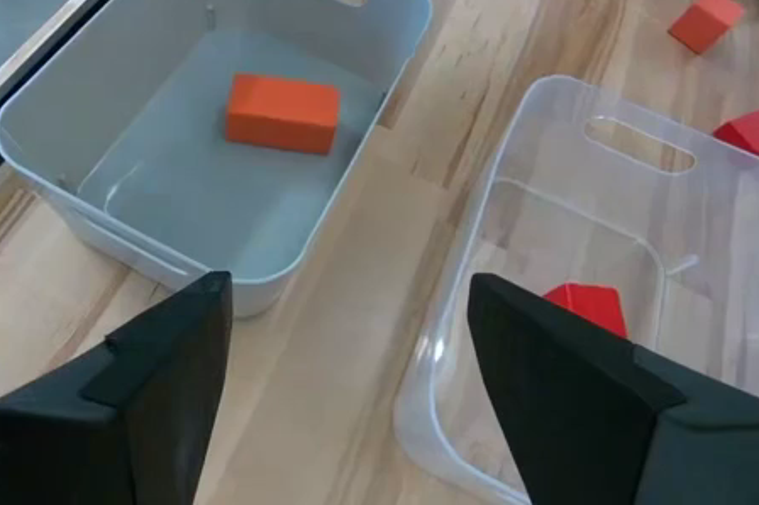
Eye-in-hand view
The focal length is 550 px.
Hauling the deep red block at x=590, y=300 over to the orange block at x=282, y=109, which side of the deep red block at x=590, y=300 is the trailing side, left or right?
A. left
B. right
B. right
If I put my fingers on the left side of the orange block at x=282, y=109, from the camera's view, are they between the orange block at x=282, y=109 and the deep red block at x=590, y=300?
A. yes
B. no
B. no
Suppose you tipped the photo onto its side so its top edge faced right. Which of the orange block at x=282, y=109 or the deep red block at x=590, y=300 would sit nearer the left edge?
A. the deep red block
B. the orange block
A. the deep red block
